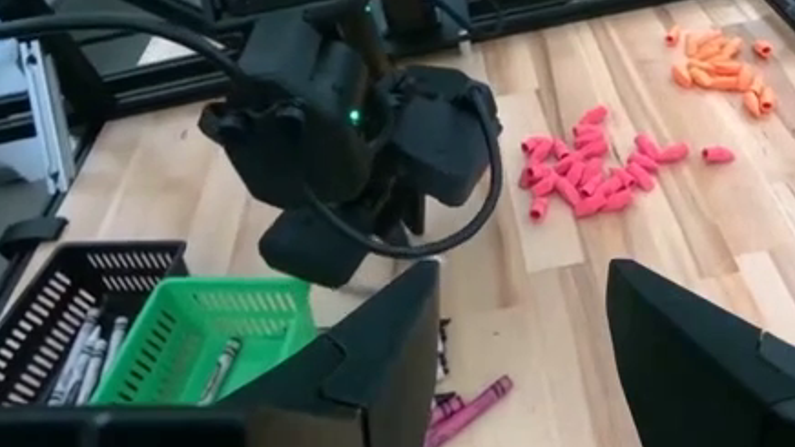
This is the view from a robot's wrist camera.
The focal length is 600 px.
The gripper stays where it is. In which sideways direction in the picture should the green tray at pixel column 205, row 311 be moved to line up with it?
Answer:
right
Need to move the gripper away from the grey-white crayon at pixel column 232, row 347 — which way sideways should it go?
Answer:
right
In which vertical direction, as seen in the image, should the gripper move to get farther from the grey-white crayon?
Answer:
up
